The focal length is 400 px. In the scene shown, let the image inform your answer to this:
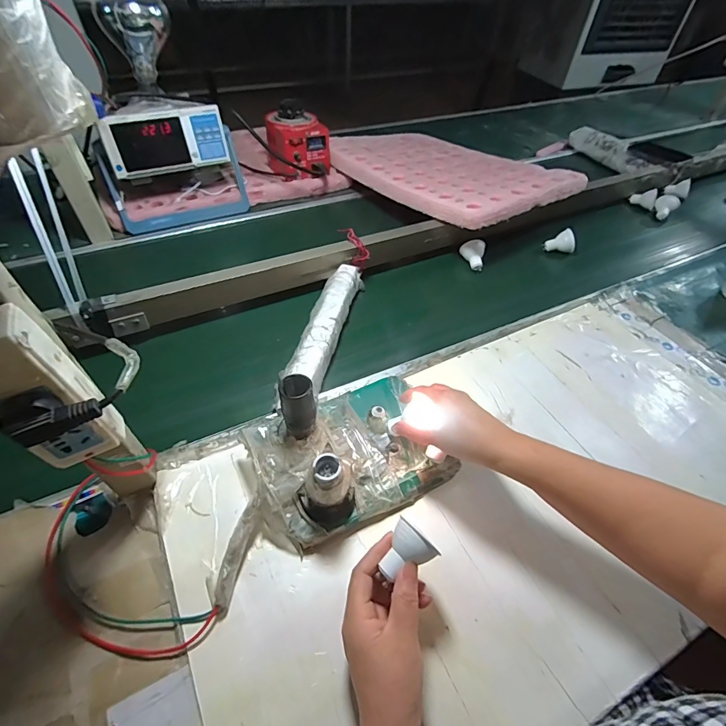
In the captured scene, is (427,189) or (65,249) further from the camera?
(427,189)

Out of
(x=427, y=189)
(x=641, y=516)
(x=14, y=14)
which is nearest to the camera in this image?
(x=14, y=14)

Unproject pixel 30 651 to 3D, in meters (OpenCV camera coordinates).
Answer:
(-0.298, 0.259, 0.360)

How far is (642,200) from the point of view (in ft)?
3.301

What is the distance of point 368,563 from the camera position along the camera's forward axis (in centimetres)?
35.6

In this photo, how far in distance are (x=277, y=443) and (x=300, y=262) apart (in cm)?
33.8

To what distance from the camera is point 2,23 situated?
161 mm

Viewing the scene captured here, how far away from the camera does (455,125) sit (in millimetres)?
1381

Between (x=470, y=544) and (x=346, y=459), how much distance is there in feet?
0.530

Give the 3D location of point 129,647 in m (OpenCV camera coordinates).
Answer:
(-0.212, 0.258, 0.363)

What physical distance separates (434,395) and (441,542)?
0.516 ft

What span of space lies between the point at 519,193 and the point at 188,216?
0.672 m

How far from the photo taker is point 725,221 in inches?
41.26

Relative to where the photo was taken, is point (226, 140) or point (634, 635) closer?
point (634, 635)

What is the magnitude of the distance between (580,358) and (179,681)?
642mm

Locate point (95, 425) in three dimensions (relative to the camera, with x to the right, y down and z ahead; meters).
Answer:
(-0.202, 0.047, 0.303)

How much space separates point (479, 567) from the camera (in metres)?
0.417

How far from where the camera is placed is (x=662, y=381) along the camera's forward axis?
0.600 meters

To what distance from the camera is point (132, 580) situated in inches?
15.66

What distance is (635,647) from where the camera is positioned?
378 mm

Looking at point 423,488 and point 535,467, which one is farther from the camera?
point 423,488

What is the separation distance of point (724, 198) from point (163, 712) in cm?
155.1

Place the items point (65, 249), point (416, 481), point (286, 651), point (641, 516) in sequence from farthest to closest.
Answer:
point (65, 249), point (416, 481), point (286, 651), point (641, 516)
